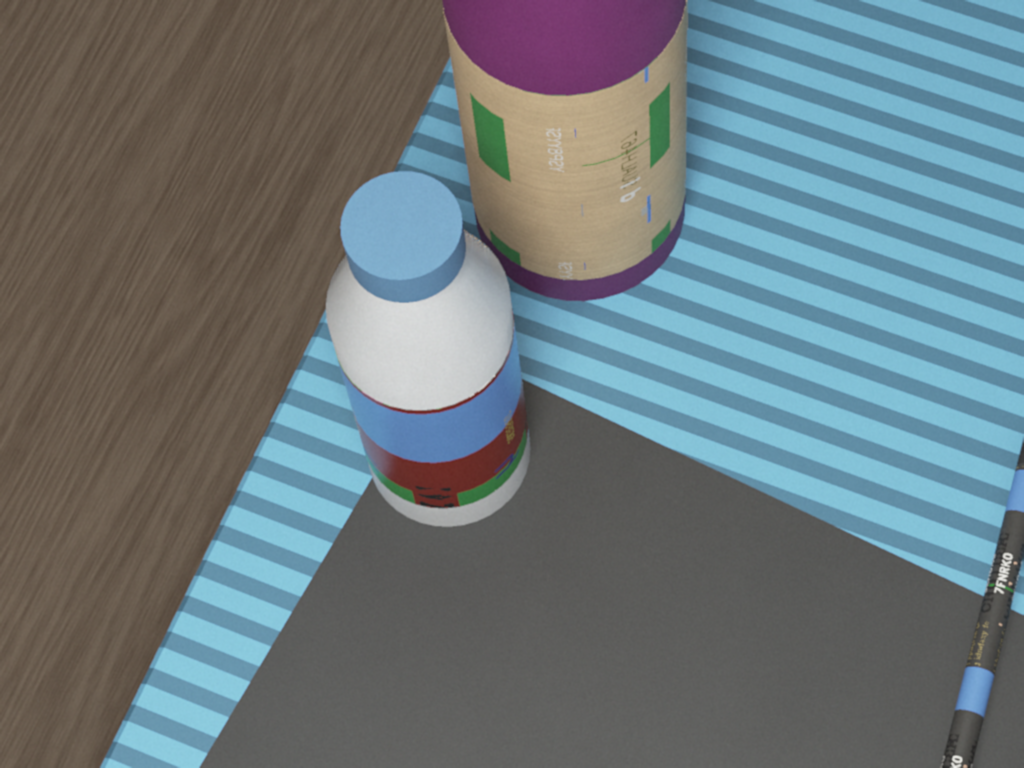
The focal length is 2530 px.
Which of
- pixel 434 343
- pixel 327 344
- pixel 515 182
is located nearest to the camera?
pixel 434 343

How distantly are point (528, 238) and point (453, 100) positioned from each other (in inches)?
3.23

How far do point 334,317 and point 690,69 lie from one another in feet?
0.65

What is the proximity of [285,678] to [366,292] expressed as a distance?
146 millimetres

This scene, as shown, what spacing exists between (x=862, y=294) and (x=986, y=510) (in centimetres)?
7.8

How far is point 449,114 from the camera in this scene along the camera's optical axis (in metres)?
0.80

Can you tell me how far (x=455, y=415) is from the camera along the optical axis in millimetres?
673

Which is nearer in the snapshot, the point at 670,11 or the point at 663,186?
the point at 670,11

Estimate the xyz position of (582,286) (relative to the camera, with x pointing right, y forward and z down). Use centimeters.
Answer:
(2.1, 76.3, -2.9)

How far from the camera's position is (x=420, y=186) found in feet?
2.05

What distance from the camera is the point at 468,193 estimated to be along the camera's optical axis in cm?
79.0

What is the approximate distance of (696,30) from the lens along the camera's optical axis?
2.655ft

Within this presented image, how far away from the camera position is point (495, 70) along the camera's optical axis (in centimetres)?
65.9

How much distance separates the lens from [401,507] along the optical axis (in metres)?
0.74

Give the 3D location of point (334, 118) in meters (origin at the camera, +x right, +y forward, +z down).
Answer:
(-0.131, 1.864, -0.195)

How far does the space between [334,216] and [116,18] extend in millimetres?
243

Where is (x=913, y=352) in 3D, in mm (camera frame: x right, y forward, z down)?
(120, 760, -9)

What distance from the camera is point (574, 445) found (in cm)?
75.3

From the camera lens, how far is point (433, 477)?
70.9 centimetres

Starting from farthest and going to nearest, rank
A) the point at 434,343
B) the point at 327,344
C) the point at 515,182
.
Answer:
the point at 327,344 > the point at 515,182 > the point at 434,343

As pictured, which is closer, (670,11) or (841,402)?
(670,11)

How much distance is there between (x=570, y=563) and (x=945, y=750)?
0.393 feet

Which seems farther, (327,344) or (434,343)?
(327,344)
